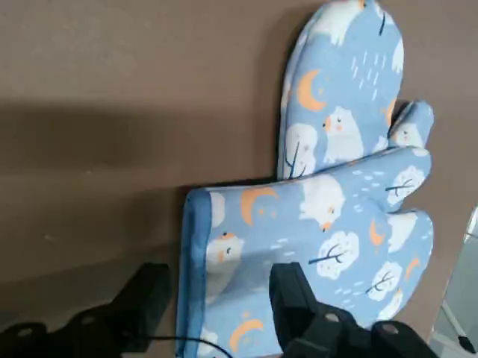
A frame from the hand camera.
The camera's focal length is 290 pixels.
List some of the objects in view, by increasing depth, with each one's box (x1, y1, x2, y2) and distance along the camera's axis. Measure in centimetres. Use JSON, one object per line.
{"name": "blue oven mitt", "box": [277, 0, 404, 179], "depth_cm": 18.1}
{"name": "blue oven mitt", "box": [177, 102, 433, 357], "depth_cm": 22.0}

